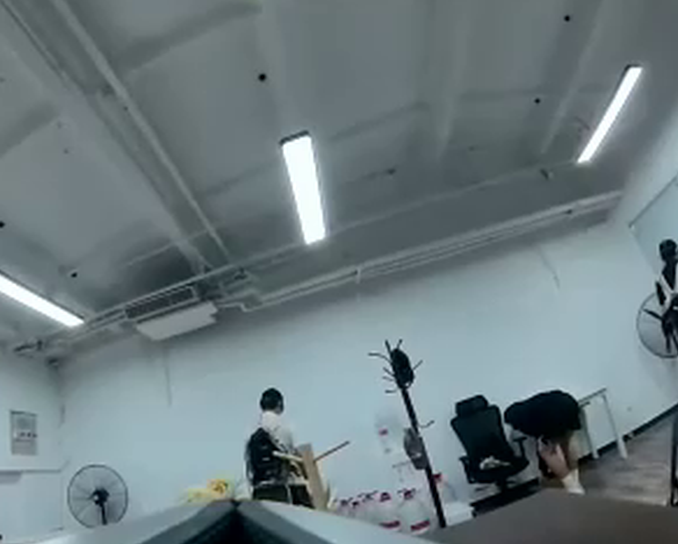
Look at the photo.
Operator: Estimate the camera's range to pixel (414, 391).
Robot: 350.1 centimeters
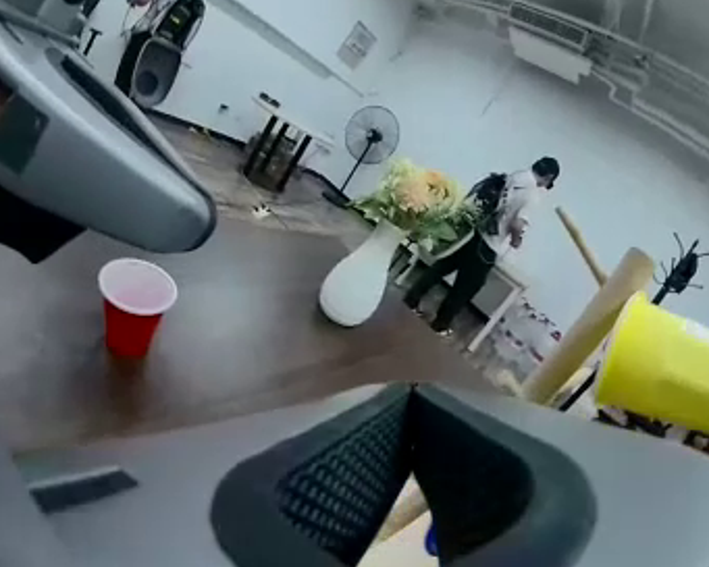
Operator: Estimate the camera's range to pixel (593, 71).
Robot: 186.6 centimeters
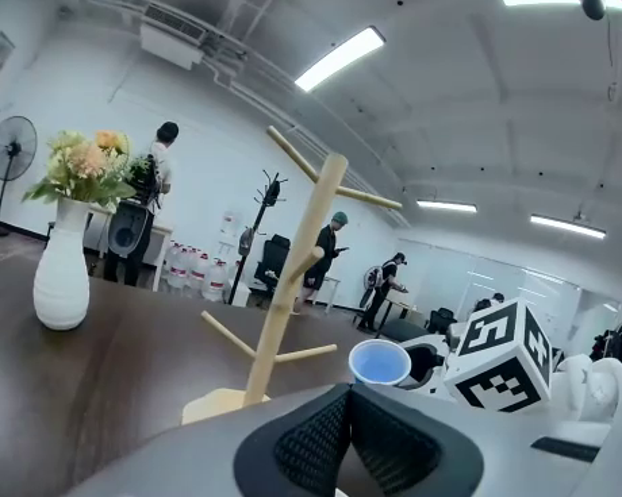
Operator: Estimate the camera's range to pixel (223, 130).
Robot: 276.2 centimeters
